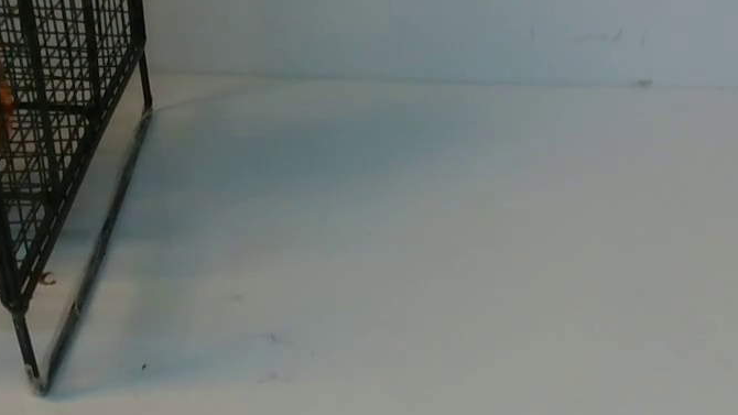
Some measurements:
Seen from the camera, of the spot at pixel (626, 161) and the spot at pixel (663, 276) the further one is the spot at pixel (626, 161).
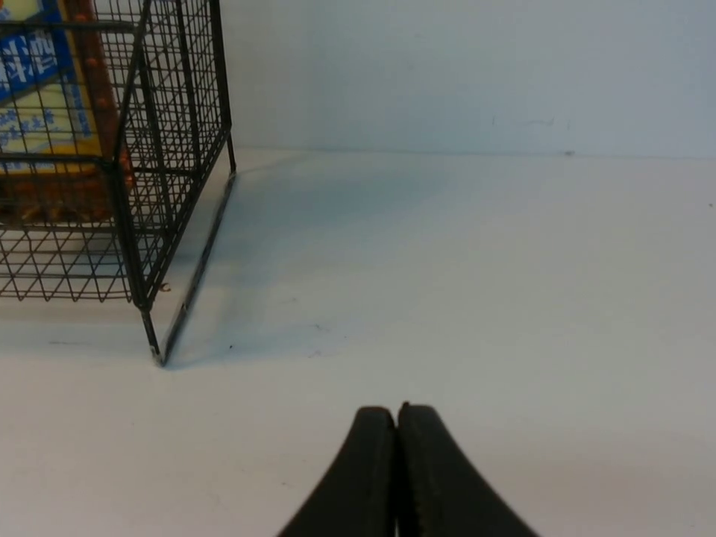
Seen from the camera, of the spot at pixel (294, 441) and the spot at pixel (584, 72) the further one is the spot at pixel (584, 72).
